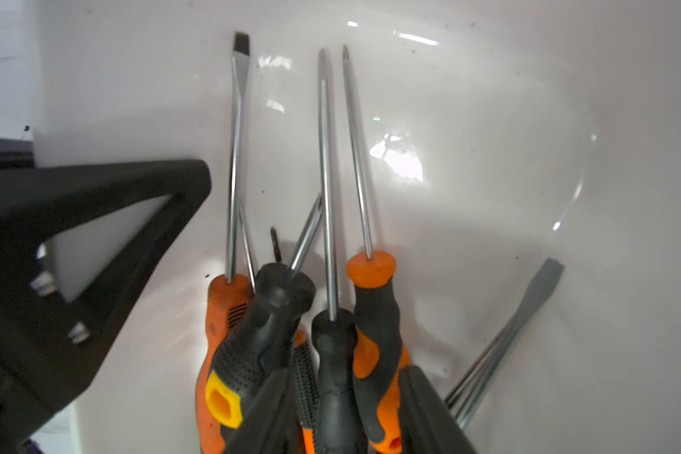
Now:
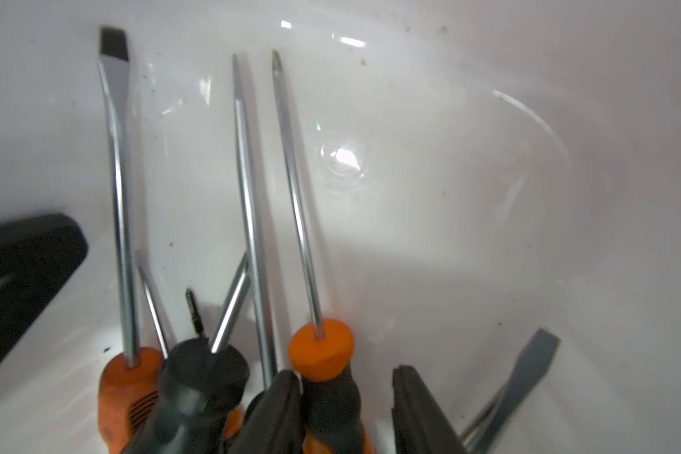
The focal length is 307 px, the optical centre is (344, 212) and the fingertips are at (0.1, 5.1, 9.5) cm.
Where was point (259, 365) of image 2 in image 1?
[324, 288]
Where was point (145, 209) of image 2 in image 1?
[247, 165]
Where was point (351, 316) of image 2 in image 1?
[395, 249]
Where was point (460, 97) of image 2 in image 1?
[487, 75]
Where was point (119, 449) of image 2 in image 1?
[219, 340]
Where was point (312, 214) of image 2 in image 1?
[366, 168]
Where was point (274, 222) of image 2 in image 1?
[340, 174]
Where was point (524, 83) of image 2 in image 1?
[537, 60]
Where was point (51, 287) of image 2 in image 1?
[192, 209]
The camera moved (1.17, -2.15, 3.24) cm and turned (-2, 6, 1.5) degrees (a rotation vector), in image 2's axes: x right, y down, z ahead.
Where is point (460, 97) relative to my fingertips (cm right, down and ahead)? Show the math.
In image 1: (487, 75)
Lens distortion: small, but non-square pixels can throw off triangulation
Estimated depth ≈ 8.0 cm
Right of the camera ≈ 3.0 cm
Down from the camera ≈ -2.8 cm
Offset = (right, down, depth) − fingertips = (3.0, -2.8, 8.0) − (0.1, 5.1, 9.5) = (2.9, -7.9, -1.5) cm
Would closing now pinch that exact spot? no
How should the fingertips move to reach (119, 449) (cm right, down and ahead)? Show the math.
In image 1: (219, 340)
Lens distortion: small
Corrected for the turn = (219, 340) rotated by (2, -6, -1.5) degrees = (185, 337)
Parallax in y = 337 − 449 = -112 px
Pixels from centre = 337 − 212 = 125 px
Depth = (focal length × move down − pixels from centre × move ahead) / parallax = (307 × (-2.15) − 125 × 3.24) / (-112) = (-660.05 − 405) / (-112) = -1065.05 / (-112) = 9.5 cm
Right of the camera ≈ -7.0 cm
Down from the camera ≈ 6.9 cm
Offset = (right, down, depth) − fingertips = (-7.0, 6.9, 9.5) − (0.1, 5.1, 9.5) = (-7.1, 1.8, 0.0) cm
Would closing now pinch that exact spot? no
